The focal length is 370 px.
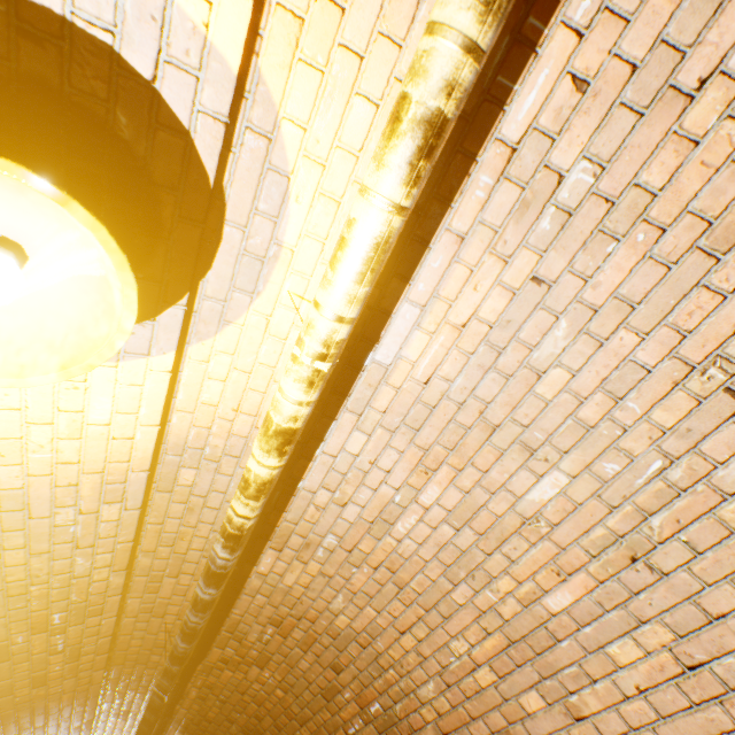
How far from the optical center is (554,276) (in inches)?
53.2

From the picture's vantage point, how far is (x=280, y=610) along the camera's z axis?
2.71m

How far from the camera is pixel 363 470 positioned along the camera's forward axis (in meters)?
1.96

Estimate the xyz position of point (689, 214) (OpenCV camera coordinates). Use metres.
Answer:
(1.02, -0.49, 1.17)

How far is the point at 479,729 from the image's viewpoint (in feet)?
6.85

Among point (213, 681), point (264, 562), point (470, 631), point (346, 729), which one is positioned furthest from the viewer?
point (213, 681)

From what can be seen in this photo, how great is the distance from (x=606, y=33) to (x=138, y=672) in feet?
17.3

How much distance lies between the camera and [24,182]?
1.96 ft

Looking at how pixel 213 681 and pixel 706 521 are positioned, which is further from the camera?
pixel 213 681

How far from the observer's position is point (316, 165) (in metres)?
1.25

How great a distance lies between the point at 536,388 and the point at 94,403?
5.83 ft

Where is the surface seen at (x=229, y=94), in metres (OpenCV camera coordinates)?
(-0.38, -0.75, 1.01)

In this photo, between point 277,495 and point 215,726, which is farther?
point 215,726

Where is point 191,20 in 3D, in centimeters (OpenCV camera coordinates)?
(-43, -84, 89)

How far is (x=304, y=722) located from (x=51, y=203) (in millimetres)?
4172

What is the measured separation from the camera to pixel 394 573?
2189 mm

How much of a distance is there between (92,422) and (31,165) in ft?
3.13

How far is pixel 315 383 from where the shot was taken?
1.18 meters

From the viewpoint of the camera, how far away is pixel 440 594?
2.08 metres

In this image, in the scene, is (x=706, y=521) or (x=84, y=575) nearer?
(x=706, y=521)

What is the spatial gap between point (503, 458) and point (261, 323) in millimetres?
1239

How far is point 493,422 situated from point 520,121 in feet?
3.72

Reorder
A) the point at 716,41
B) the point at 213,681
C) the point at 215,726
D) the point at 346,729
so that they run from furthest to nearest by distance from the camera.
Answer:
the point at 215,726 → the point at 213,681 → the point at 346,729 → the point at 716,41
